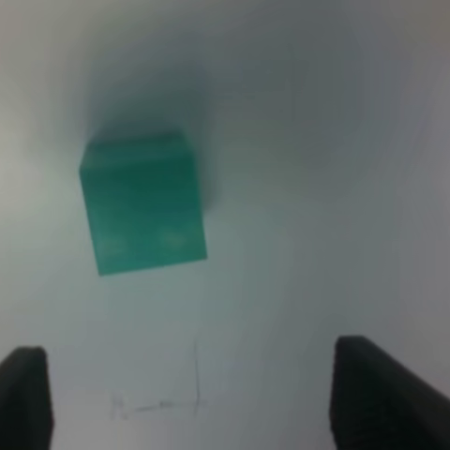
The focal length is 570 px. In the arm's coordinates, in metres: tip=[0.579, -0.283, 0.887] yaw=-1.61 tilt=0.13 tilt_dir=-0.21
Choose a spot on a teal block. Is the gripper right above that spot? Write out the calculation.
Teal block: pixel (140, 185)
Where the gripper would land: (159, 246)
Offset right in the image ≈ -0.007 m
Offset up in the image ≈ 0.022 m
Image right, in the arm's axes = (cos(yaw), sin(yaw)) = (cos(-1.61), sin(-1.61)) = (-0.039, -0.999)
Image up, in the arm's axes = (-sin(yaw), cos(yaw)) = (0.999, -0.039)
Move = offset right · image right + offset up · image up = -0.007 · (-0.039, -0.999) + 0.022 · (0.999, -0.039) = (0.022, 0.006) m
New position = tip + move = (0.579, -0.283) + (0.022, 0.006) = (0.601, -0.277) m
Length of the move = √(0.022² + 0.006²) = 0.023 m
Lined up (within 0.02 m)? 0.023 ≥ 0.02, so no
